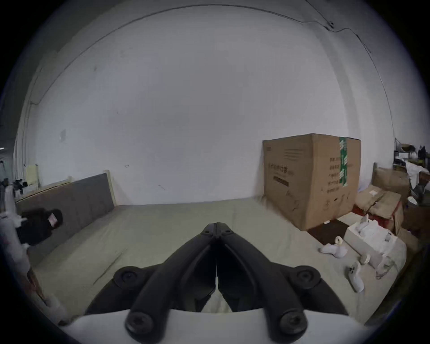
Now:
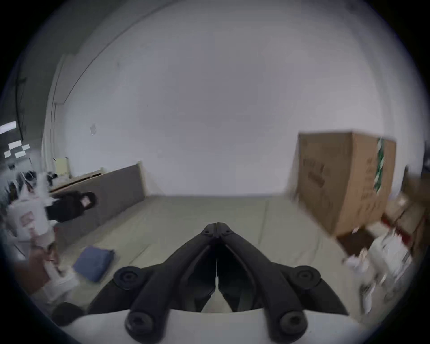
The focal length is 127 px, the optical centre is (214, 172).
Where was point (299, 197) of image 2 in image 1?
[266, 199]
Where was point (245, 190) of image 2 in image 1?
[213, 196]
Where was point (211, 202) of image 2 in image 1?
[180, 209]
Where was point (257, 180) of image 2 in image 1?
[224, 186]
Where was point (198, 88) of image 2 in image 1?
[168, 97]
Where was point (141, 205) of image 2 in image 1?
[112, 215]
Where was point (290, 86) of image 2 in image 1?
[256, 96]
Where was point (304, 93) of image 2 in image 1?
[268, 102]
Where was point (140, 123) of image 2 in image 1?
[110, 129]
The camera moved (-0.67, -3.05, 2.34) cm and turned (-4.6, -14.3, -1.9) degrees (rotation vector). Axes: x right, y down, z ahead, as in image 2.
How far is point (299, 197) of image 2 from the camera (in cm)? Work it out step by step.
Same point in image 1: (266, 199)
Lens distortion: too large to triangulate
Depth: about 87.5 cm
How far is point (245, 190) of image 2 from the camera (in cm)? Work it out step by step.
Same point in image 1: (213, 196)
Lens distortion: small
With the camera's turn undone = (213, 196) rotated by (4.6, 14.3, 1.9) degrees = (244, 187)
Disparity in y = 187 - 190 = -3 px, too small to triangulate
Depth: about 107.3 cm
